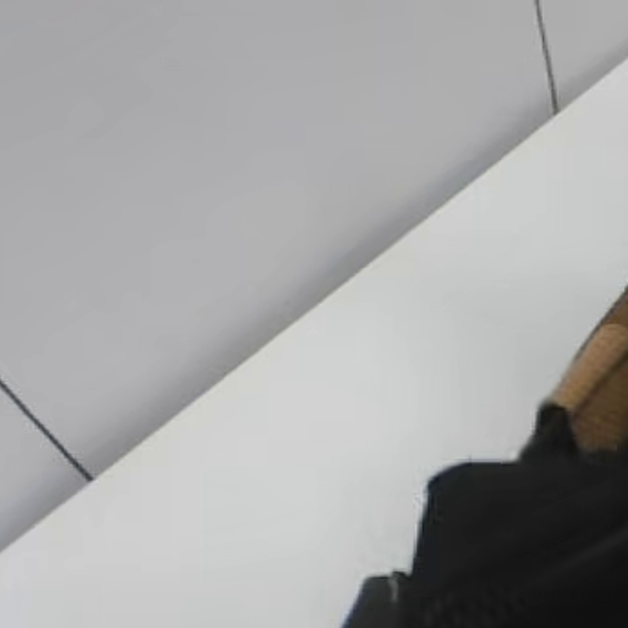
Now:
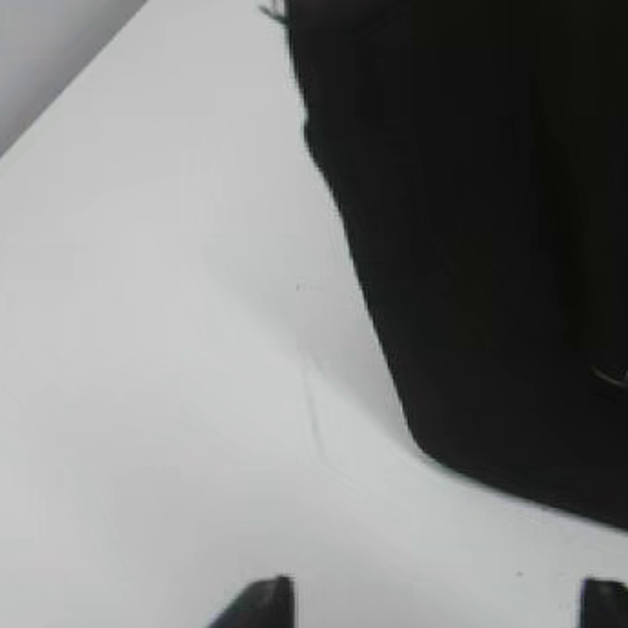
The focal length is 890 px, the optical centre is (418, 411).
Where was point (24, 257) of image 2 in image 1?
[77, 522]
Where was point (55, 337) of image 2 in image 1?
[92, 606]
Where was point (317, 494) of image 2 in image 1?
out of view
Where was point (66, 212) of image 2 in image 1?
[124, 485]
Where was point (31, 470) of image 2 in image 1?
out of view
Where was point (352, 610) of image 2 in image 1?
out of view
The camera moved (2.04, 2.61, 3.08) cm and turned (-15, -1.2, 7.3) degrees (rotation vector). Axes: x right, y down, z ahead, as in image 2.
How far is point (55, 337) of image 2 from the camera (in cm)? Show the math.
In image 1: (92, 606)
Lens distortion: small
Corrected for the turn = (92, 606) rotated by (15, 1.2, -7.3) degrees = (134, 407)
Shift in x = 134 - 55 = 79 px
Pixels from centre = 134 - 418 = -284 px
Depth = (focal length · move right - pixels from centre · move ahead) / shift = (890 · 2.04 - (-284) · 3.08) / 79 = (1815.6 - (-874.72)) / 79 = 2690.32 / 79 = 34.1 cm
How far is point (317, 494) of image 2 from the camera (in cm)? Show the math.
In image 1: out of view, so can't triangulate
Estimated depth ≈ 28.9 cm
